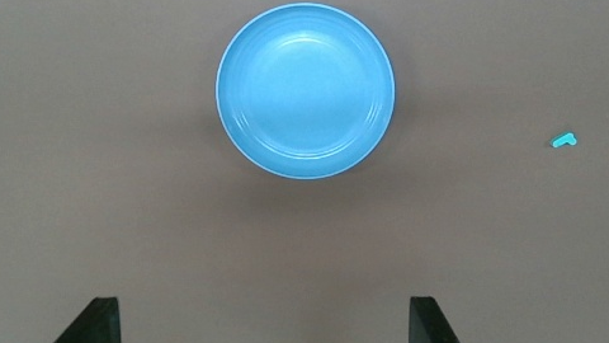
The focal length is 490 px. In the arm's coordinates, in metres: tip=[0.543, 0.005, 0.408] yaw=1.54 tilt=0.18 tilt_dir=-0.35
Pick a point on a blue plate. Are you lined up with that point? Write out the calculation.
Blue plate: pixel (306, 90)
Spot straight below the gripper: (307, 83)
Offset right in the picture ≈ -0.001 m
Offset up in the picture ≈ -0.008 m
Picture right, in the arm's axes = (cos(yaw), sin(yaw)) = (cos(1.54), sin(1.54)) = (0.031, 1.000)
Picture up, in the arm's axes = (-sin(yaw), cos(yaw)) = (-1.000, 0.031)
Move = offset right * picture right + offset up * picture up = -0.001 * (0.031, 1.000) + (-0.008) * (-1.000, 0.031) = (0.008, -0.001) m
Target = tip + move = (0.543, 0.005) + (0.008, -0.001) = (0.551, 0.004) m
Distance to move = sqrt(0.008^2 + (-0.001)^2) = 0.008 m
Lined up (within 0.02 m)? 0.008 < 0.02, so yes
